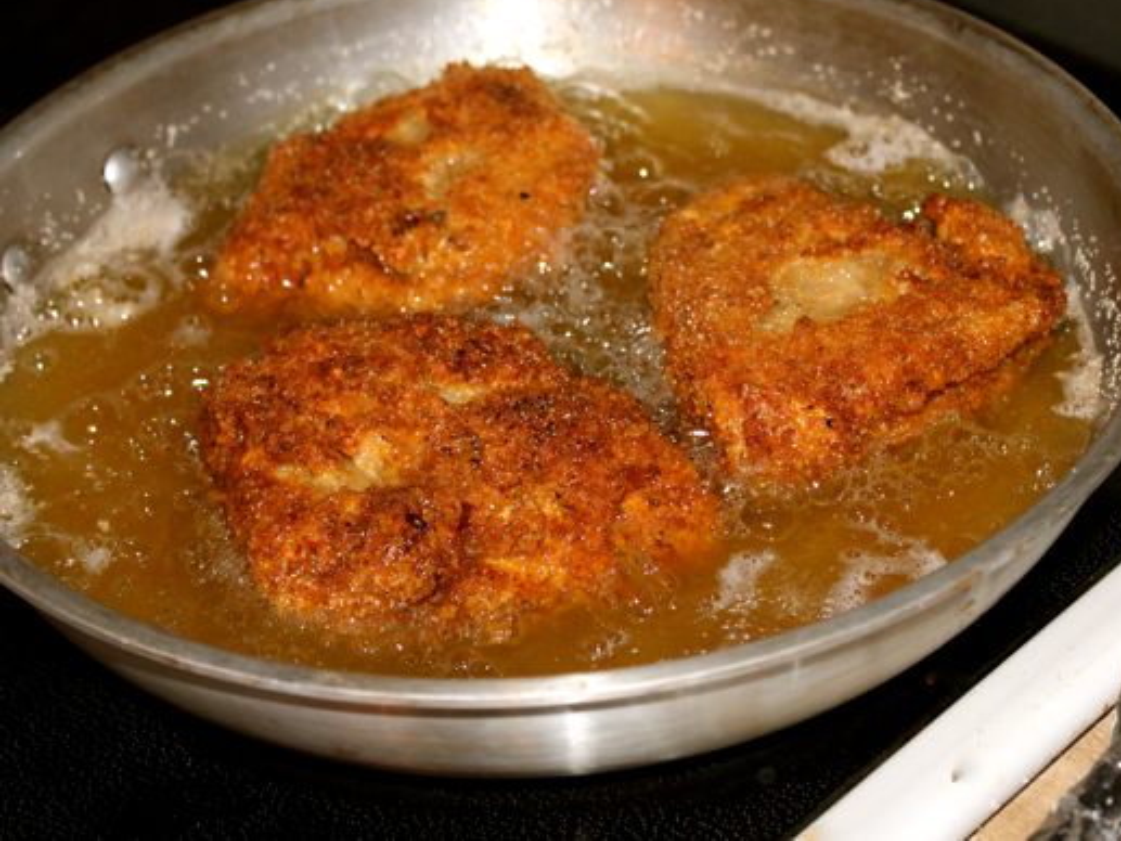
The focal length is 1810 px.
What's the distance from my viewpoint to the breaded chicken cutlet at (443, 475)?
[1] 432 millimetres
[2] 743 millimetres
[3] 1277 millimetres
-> [1] 432 millimetres
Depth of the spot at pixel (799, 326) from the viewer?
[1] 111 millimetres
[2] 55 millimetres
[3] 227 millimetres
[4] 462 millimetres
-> [4] 462 millimetres
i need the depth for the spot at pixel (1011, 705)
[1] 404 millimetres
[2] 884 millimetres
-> [1] 404 millimetres
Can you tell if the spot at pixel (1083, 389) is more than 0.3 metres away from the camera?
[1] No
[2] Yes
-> [2] Yes
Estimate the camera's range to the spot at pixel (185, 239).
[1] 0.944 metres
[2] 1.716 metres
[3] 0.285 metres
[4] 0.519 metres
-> [4] 0.519 metres
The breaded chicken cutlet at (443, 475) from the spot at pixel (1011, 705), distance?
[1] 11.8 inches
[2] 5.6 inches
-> [2] 5.6 inches
